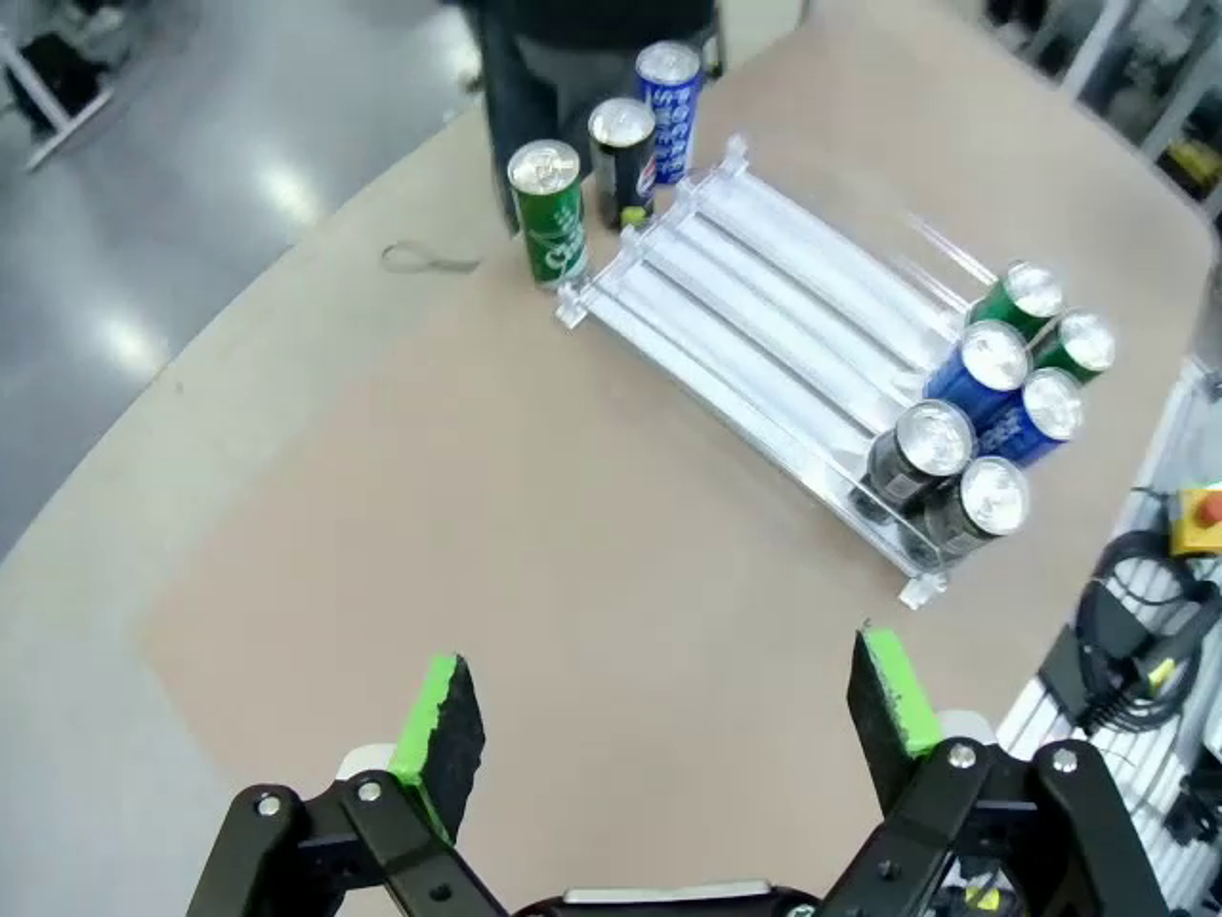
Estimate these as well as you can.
Q1. Does the silver-topped can at (927,447) sit sideways between the blue can at (669,65) and the image's left edge?
A1. No

Q2. Which side edge, right or left, would the silver-topped can at (927,447) leave the frame through if it took the shortest horizontal path out?
A2. Right

